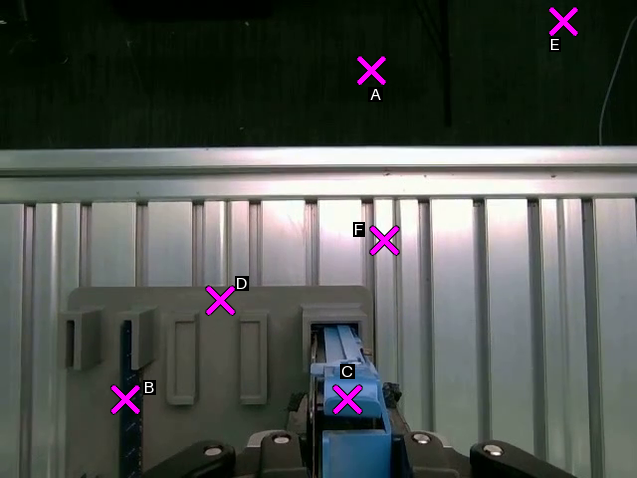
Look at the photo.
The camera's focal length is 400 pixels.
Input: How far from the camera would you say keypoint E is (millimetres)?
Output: ~1127 mm
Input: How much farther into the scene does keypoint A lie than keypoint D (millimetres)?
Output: ~840 mm
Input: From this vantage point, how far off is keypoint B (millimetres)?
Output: ~240 mm
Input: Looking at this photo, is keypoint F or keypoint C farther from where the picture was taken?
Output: keypoint F
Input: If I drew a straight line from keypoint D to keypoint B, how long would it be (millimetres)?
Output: ~82 mm
